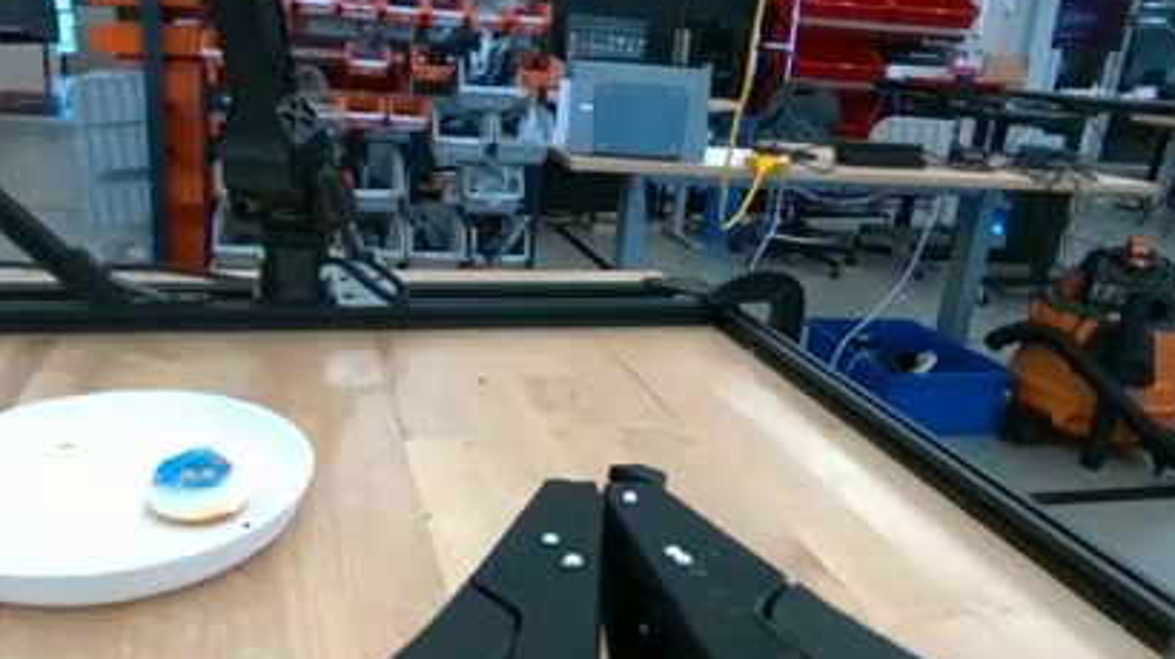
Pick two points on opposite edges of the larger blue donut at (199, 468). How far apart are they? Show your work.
Physical size ~ 3.7 cm
Edge pixels: (156, 469), (230, 469)
Apparent size = 230 - 156 = 74 px
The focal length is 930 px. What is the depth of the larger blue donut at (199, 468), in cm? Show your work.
Depth = focal length * physical size / apparent size = 930 * 3.7 / 74 = 46.5 cm
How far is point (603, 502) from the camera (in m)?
0.095
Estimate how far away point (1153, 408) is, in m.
2.321
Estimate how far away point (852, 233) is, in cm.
389.3
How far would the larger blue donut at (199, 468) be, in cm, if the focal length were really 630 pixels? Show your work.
Depth = focal length * physical size / apparent size = 630 * 3.7 / 74 = 31.5 cm
